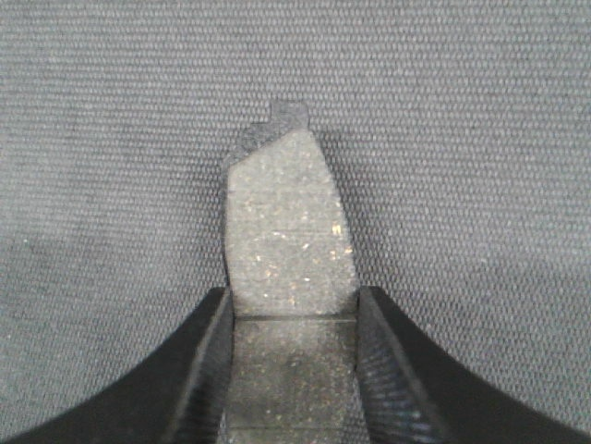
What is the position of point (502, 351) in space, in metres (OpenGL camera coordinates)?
(0.066, -0.046, -0.146)

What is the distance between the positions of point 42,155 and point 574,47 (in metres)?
0.176

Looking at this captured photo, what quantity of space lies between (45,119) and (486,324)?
164mm

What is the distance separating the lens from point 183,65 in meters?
0.153

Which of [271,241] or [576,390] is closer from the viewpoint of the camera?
[271,241]

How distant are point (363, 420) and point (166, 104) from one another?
0.407 ft

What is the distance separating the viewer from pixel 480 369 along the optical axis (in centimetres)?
14.6

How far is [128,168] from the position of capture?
0.159 metres

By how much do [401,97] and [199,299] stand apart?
0.096 m

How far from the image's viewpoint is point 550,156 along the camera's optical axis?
138 millimetres

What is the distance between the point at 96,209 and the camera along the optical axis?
6.40 inches

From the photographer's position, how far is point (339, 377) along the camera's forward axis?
0.122 m

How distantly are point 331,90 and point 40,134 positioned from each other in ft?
0.341

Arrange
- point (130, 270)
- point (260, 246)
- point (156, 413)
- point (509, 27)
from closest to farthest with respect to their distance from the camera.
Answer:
point (156, 413)
point (260, 246)
point (509, 27)
point (130, 270)

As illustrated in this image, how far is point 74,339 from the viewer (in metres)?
0.169

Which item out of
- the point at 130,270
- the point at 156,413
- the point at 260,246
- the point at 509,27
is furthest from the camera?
the point at 130,270

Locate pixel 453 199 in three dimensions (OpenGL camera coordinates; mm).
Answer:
(49, 2, -143)

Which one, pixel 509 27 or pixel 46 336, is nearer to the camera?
pixel 509 27

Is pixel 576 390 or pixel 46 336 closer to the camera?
pixel 576 390

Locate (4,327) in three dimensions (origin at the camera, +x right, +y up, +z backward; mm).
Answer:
(-110, -46, -173)

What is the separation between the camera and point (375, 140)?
0.145 meters

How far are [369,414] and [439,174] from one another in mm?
75

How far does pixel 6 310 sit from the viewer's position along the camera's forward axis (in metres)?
0.172
